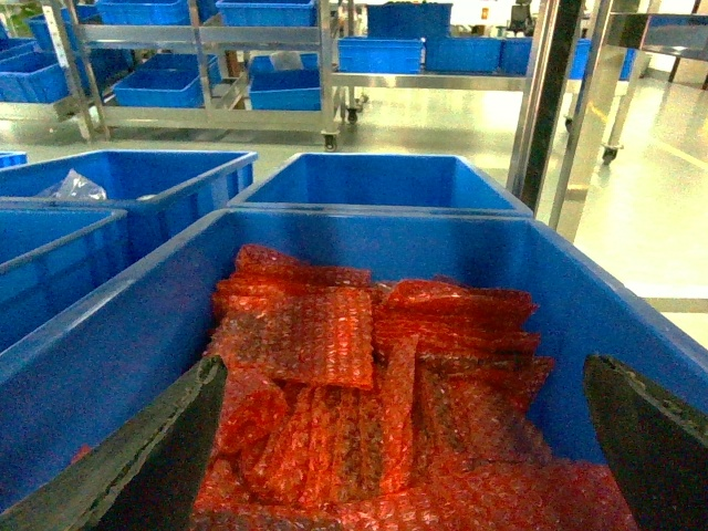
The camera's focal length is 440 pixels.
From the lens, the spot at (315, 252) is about 0.498 metres away.
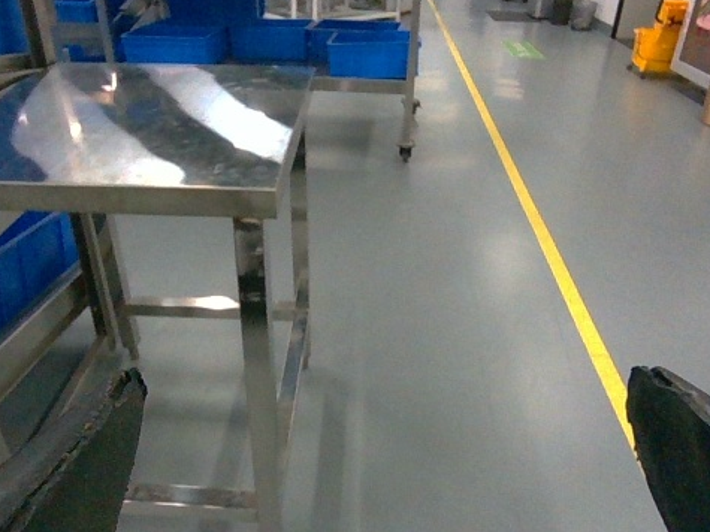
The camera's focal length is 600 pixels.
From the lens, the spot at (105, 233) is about 1.393 metres away.
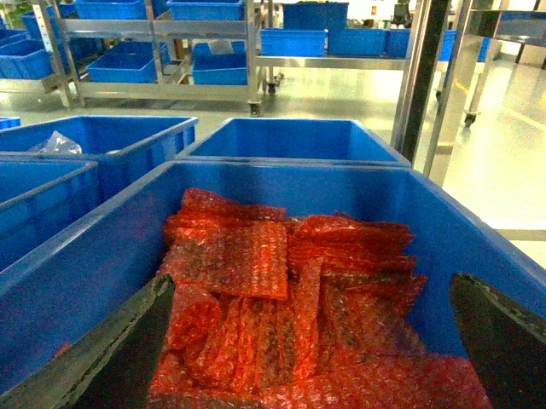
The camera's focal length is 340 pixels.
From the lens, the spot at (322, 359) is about 0.270 metres away.
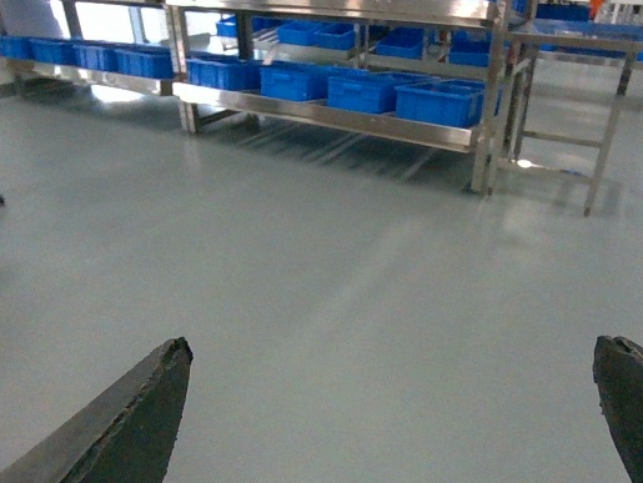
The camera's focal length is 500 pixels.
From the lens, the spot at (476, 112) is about 2.405 metres away.
